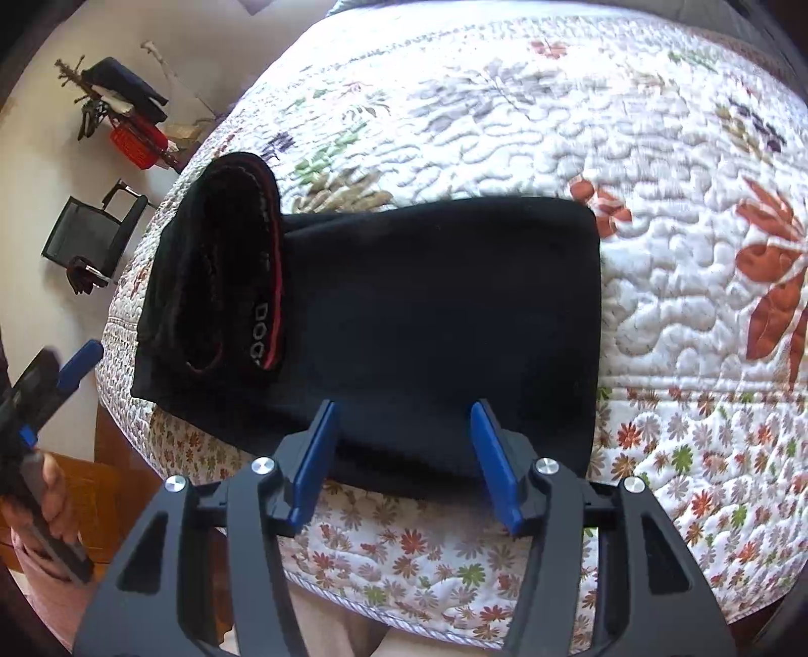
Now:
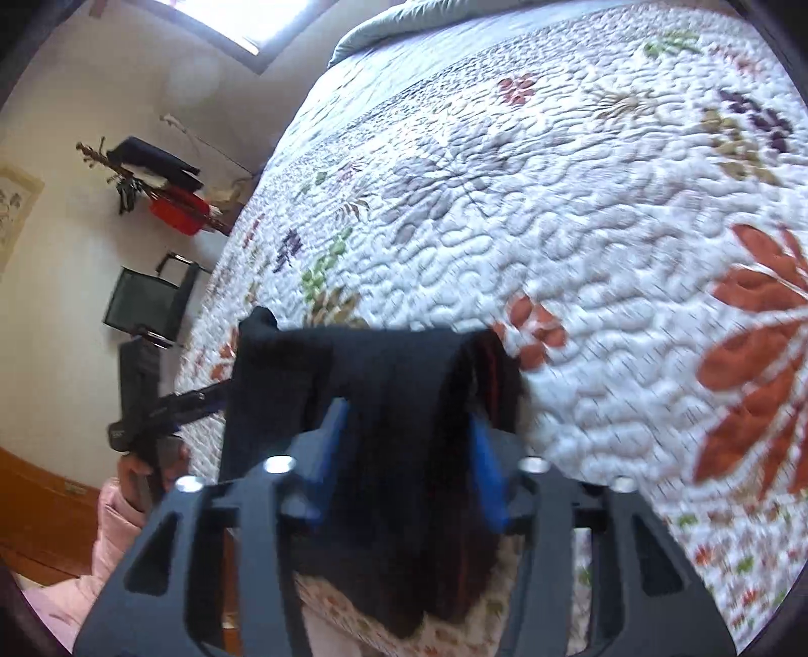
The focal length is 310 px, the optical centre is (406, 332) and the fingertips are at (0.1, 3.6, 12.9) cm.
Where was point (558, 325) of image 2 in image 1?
[623, 205]
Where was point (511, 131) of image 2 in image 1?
[551, 71]
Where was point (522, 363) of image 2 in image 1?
[599, 231]
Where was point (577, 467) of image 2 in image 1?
[657, 332]
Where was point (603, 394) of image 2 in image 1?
[672, 266]
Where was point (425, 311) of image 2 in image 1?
[472, 182]
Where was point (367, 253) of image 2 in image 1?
[390, 139]
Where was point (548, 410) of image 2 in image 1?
[625, 276]
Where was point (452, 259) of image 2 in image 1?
[500, 145]
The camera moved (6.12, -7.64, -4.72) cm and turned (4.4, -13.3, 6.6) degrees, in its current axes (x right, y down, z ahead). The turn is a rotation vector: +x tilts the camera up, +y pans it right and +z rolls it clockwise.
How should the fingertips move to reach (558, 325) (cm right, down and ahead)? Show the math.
Same point in image 1: (623, 205)
Lens distortion: too large to triangulate
Estimated depth ≈ 15.9 cm
Right of the camera ≈ 8.6 cm
Down from the camera ≈ -0.4 cm
From the fingertips = (right, down, depth) - fingertips = (8.6, -0.4, 15.9) - (0.1, 3.6, 12.9) = (8.5, -4.0, 3.0) cm
Between the fingers? no
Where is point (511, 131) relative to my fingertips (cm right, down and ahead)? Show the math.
Same point in image 1: (551, 71)
Lens distortion: too large to triangulate
Estimated depth ≈ 23.3 cm
Right of the camera ≈ 9.8 cm
Down from the camera ≈ -18.7 cm
From the fingertips = (right, down, depth) - fingertips = (9.8, -18.7, 23.3) - (0.1, 3.6, 12.9) = (9.7, -22.3, 10.4) cm
Between the fingers? no
